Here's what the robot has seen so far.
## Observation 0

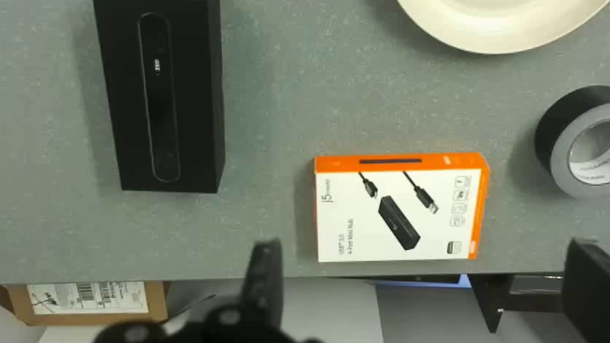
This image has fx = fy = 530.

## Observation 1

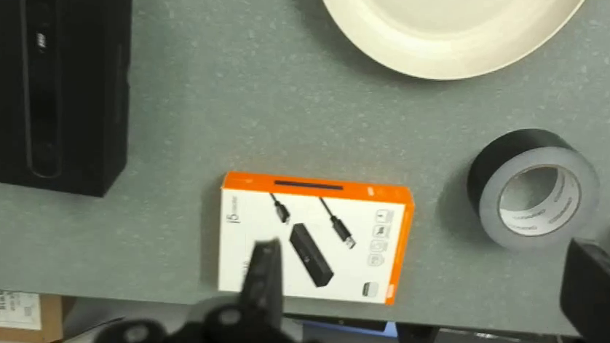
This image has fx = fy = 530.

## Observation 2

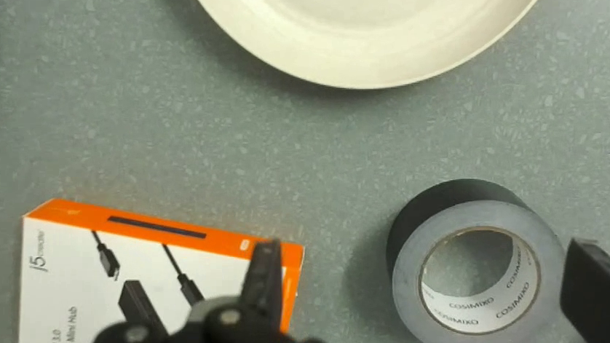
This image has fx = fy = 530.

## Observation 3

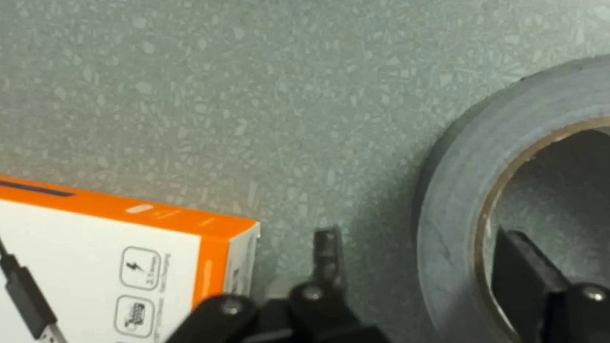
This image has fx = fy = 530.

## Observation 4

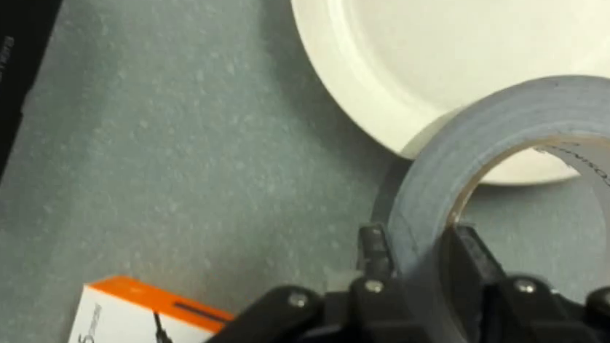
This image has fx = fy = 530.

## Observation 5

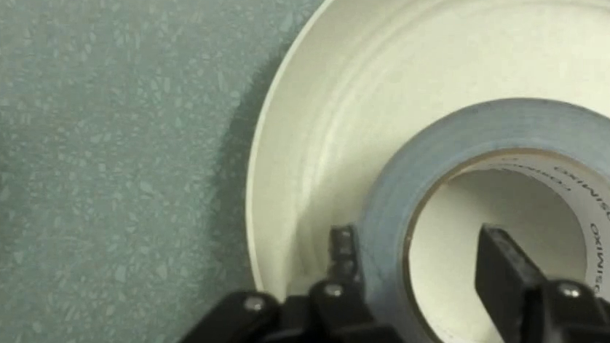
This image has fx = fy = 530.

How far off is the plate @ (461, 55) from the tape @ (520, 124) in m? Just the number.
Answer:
0.079
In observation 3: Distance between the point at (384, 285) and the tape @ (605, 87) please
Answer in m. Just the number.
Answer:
0.112
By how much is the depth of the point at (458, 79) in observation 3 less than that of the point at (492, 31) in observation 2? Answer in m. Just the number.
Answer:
0.125
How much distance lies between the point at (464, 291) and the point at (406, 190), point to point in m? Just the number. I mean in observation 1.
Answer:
0.167
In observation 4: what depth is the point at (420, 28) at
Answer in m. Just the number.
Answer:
0.333
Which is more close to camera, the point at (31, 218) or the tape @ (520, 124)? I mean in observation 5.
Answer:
tape @ (520, 124)
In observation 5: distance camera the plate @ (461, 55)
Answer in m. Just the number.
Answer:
0.245
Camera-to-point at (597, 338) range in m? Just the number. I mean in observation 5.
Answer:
0.097
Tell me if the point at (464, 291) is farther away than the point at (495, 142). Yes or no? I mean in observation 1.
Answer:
yes
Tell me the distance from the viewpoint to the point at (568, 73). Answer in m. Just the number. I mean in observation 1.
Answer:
0.524
